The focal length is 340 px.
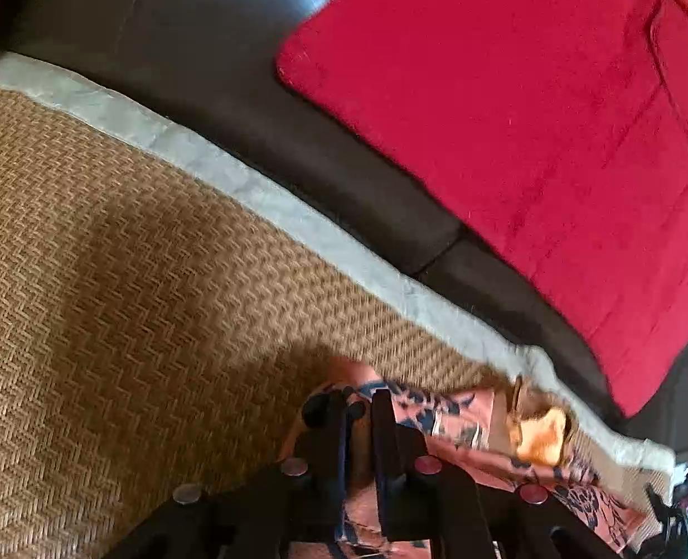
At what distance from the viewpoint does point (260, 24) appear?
22.9cm

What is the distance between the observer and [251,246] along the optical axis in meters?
0.222

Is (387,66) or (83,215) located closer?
(83,215)

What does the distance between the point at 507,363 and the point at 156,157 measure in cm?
38.8

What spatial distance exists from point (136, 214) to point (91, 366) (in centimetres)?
9.4

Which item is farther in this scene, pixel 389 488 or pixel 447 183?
pixel 447 183

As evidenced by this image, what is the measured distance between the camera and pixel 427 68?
260 mm

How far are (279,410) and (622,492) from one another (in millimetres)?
776

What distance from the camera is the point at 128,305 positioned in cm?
16.0

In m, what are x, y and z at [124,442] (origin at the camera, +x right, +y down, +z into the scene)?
(-0.110, 0.077, 0.131)

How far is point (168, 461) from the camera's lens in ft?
0.460

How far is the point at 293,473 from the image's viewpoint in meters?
0.073

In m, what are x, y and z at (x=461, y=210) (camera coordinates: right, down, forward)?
(0.118, -0.071, 0.331)

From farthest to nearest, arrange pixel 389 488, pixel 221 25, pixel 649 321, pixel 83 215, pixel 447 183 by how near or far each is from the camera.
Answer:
pixel 649 321 > pixel 447 183 > pixel 221 25 > pixel 83 215 > pixel 389 488

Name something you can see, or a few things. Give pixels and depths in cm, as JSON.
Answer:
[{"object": "orange floral garment", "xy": [446, 419], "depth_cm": 22.5}, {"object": "woven straw mat", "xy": [95, 274], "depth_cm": 15.4}]

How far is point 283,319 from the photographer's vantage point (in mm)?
216

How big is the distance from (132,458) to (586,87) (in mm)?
507

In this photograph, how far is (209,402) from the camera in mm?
166
